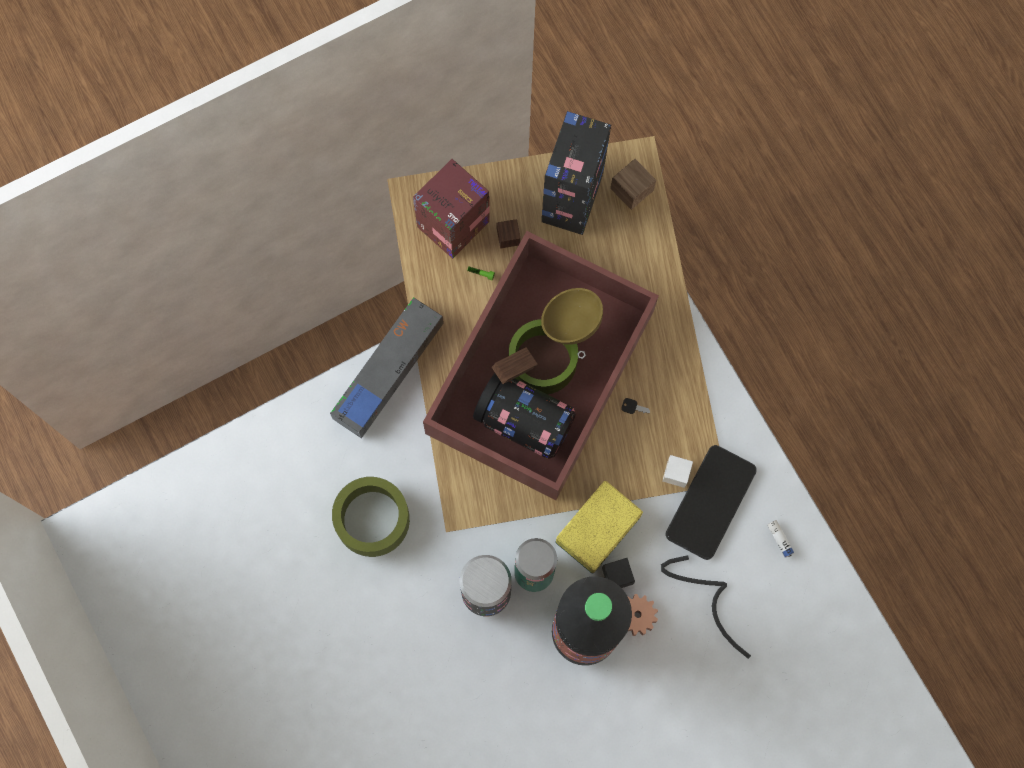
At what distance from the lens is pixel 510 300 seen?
224.2 centimetres

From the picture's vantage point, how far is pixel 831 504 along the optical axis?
3011 mm

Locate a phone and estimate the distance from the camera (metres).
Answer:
[711, 502], 2.170 metres

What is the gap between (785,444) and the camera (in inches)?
119.60

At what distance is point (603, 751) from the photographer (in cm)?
209.9

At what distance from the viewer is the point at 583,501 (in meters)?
2.177

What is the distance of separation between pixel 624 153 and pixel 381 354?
458mm

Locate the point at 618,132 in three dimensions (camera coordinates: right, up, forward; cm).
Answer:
(21.1, 49.7, 318.9)

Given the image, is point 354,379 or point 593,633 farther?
point 354,379

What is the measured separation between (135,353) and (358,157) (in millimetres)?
563

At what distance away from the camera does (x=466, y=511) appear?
217.2 centimetres

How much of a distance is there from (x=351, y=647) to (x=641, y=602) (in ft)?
1.271

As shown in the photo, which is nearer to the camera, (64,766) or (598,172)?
(598,172)

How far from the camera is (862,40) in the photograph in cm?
324.1

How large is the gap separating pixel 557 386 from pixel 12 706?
1.339m

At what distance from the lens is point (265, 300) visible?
2814 mm

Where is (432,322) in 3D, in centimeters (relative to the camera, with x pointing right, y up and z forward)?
(-10.8, 8.4, 219.7)
